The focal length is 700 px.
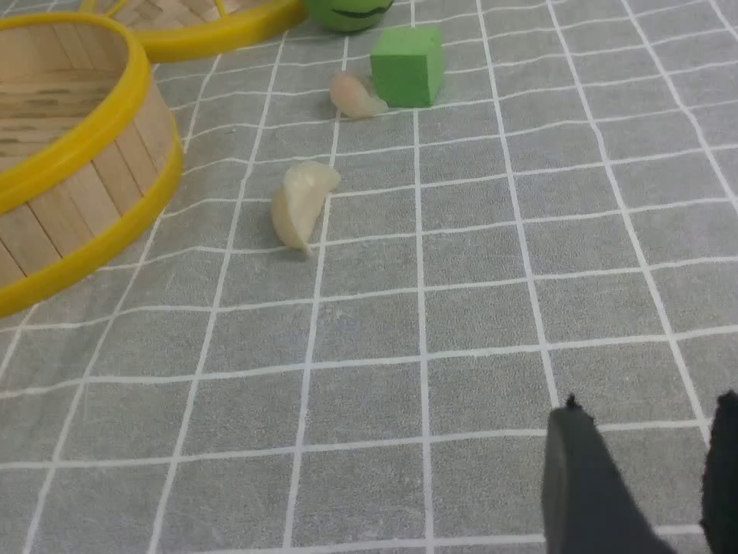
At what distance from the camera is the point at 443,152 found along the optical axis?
1.288 feet

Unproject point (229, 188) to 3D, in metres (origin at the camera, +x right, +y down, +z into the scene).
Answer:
(-0.079, -0.050, 0.399)

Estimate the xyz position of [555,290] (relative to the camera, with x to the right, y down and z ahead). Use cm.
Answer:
(8.1, 0.6, 30.2)

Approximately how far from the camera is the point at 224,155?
0.42 meters

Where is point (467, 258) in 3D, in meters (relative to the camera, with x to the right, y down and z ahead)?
(0.046, -0.008, 0.326)

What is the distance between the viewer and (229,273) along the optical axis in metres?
0.35

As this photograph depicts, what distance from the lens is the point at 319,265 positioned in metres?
0.34

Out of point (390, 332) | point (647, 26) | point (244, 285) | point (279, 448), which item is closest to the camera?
point (279, 448)

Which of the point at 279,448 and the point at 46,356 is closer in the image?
the point at 279,448

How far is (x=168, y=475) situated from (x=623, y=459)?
0.17 meters

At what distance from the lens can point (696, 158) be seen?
0.35 m

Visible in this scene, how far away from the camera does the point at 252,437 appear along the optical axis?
27.3 centimetres

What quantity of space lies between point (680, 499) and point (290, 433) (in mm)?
140

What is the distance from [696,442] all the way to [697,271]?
8.6 centimetres

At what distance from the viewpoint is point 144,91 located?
0.38 metres

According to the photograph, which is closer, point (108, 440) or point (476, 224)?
point (108, 440)

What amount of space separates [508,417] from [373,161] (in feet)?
0.62

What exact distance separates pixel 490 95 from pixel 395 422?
0.24 metres

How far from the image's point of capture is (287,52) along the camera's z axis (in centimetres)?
51.4

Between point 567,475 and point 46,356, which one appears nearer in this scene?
point 567,475

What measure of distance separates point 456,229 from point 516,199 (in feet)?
0.12

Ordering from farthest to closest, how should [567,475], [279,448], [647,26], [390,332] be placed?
[647,26] > [390,332] > [279,448] > [567,475]

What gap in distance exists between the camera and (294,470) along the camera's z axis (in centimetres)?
25.9
